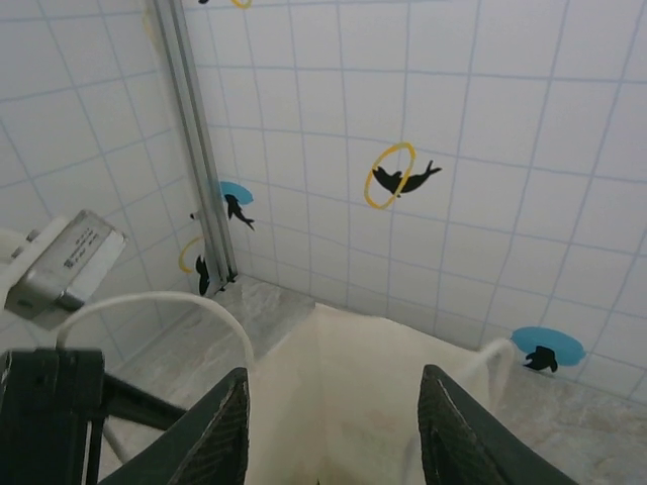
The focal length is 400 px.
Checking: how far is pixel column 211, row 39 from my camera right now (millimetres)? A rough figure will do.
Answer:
I'd estimate 555 mm.
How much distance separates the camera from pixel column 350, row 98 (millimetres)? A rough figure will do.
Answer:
Close to 501 mm.
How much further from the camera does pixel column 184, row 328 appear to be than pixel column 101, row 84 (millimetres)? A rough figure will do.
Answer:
It's 136 mm farther away.
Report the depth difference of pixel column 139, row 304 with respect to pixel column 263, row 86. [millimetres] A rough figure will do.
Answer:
Pixel column 139, row 304 is 89 mm farther back.
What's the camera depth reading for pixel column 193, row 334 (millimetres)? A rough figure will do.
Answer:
Somewhere near 629 mm.
